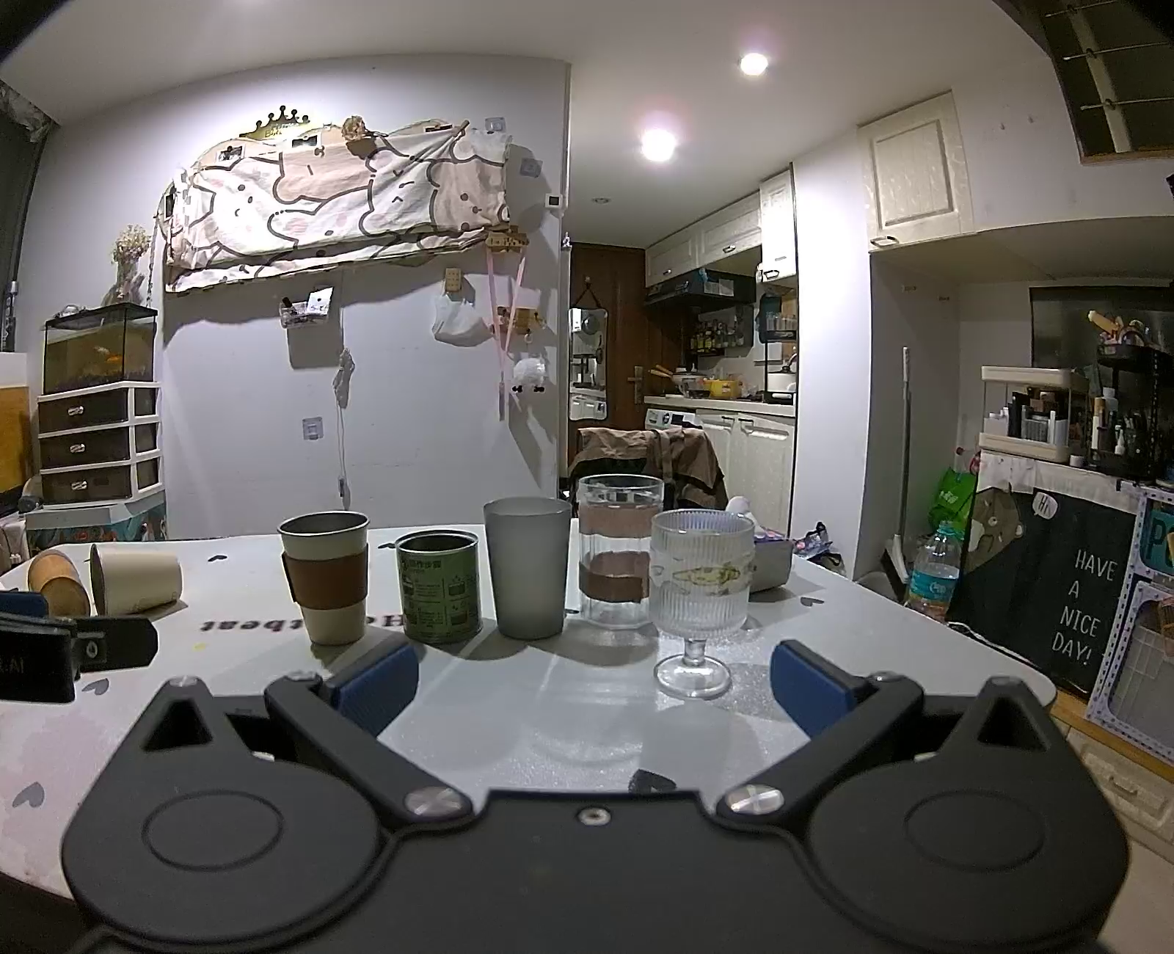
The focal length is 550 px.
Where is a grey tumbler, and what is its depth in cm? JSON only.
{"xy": [527, 531], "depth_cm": 43.1}
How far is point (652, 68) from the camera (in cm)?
126.2
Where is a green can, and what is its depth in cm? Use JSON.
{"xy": [438, 561], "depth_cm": 42.9}
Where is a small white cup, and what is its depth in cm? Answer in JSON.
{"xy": [323, 538], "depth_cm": 39.5}
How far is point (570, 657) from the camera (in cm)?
42.8
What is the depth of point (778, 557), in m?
0.561
